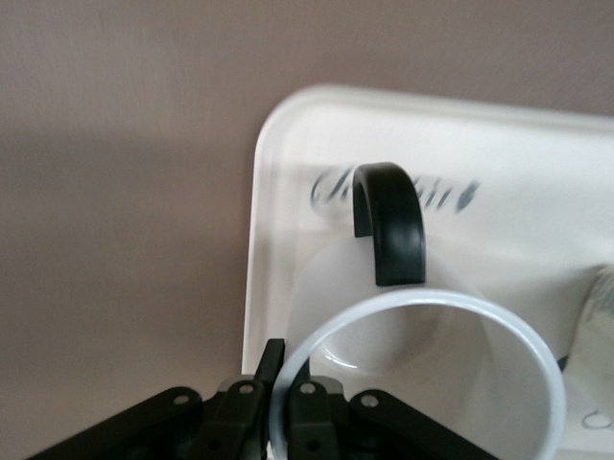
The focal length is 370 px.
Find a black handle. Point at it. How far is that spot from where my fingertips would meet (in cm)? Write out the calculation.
Where the fingertips would meet: pixel (286, 374), depth ≈ 16.4 cm
Black handle: pixel (392, 225), depth ≈ 11.6 cm
Forward = object depth − fingertip depth = 11.6 − 16.4 = -4.8 cm
Right of the fingertips ≈ 3.6 cm
Down from the fingertips ≈ -6.5 cm
Distance = √(forward² + right² + down²) = √((-4.8)² + 3.6² + (-6.5)²) = 8.8 cm
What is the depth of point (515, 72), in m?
0.180
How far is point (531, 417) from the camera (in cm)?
13.4
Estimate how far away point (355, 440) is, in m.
0.108
